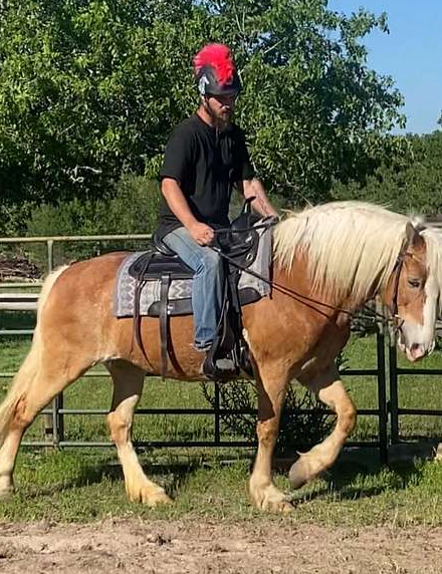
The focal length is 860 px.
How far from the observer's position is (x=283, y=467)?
6.36m

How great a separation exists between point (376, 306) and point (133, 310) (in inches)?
61.9

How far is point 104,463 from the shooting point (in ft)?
22.0

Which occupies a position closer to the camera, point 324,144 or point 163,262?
point 163,262

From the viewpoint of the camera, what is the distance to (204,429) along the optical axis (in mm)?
7825

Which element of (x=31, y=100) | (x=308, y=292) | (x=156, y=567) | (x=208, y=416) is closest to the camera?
(x=156, y=567)

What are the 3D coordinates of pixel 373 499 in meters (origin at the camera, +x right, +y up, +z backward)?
(0.99, -1.38, -5.60)

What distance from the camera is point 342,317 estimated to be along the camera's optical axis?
17.6ft

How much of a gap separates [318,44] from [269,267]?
9.42 meters

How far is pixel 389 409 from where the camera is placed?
6.72 metres

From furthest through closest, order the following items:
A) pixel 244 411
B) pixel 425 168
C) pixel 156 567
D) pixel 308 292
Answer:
pixel 425 168 > pixel 244 411 > pixel 308 292 > pixel 156 567

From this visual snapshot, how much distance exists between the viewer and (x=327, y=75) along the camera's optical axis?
46.6ft

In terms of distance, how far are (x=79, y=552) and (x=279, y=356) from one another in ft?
5.37

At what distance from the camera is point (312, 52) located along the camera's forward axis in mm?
13966

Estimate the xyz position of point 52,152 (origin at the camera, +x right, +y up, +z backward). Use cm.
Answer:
(-277, 223, -1412)

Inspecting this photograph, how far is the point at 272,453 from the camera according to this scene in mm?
5622

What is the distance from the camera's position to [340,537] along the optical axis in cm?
490

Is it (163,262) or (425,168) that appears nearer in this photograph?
(163,262)

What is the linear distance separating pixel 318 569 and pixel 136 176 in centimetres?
1305

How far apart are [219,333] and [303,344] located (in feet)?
1.72

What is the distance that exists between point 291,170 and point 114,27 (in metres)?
3.48

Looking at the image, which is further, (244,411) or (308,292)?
(244,411)

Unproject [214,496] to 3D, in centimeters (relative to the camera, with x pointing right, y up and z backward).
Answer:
(-4, -140, -577)
